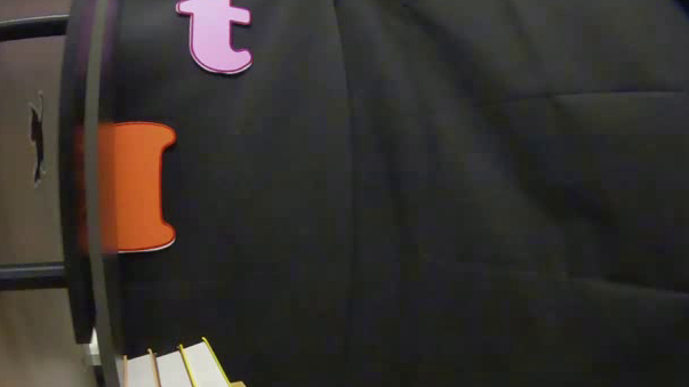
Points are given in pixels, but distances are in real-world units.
Operator: How far is it from pixel (195, 243) over to pixel (285, 306)? Round it.
Robot: around 28 centimetres
Operator: Between pixel (466, 88) and pixel (335, 153), which is nearer the lens?
Robot: pixel (466, 88)
Operator: Are the camera and pixel (285, 306) less than 50 centimetres apart? Reply YES or NO.
Robot: NO
Operator: Give an estimate of the distance between pixel (466, 88) and pixel (199, 78). Round it.
Robot: around 62 centimetres
Operator: Quick check: how far is pixel (335, 153) from pixel (258, 187)? Round it.
Robot: around 24 centimetres
Operator: Depth to pixel (215, 177), please. Round it.
Robot: around 77 centimetres
Operator: Depth of pixel (195, 243) from the viewer? Round it.
Robot: around 73 centimetres
Operator: Tell me the distance from the viewpoint to pixel (258, 187). Round it.
Robot: around 83 centimetres
